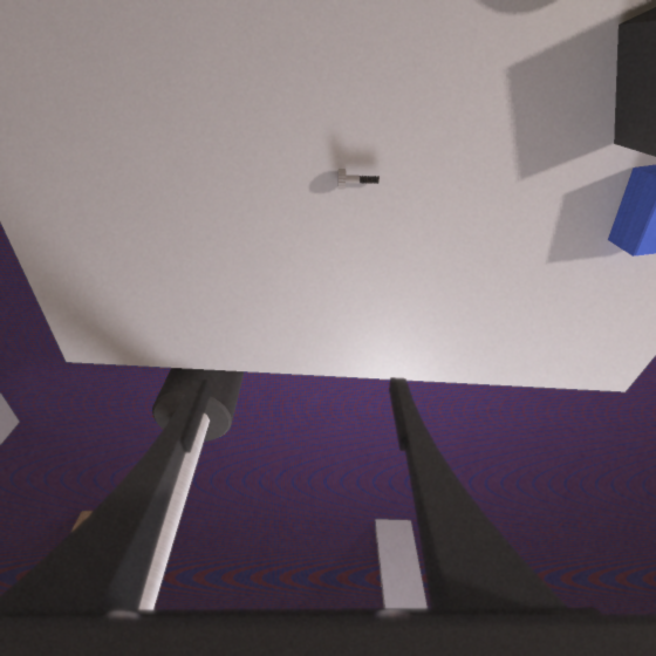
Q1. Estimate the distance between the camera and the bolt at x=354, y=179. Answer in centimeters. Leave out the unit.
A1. 27.2

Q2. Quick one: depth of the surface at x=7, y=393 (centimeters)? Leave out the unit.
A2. 144.2

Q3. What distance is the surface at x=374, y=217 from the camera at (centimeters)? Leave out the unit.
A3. 30.0

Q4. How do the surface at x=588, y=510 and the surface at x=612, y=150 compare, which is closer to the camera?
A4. surface at x=612, y=150

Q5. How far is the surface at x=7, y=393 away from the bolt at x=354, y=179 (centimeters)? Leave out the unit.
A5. 178.1

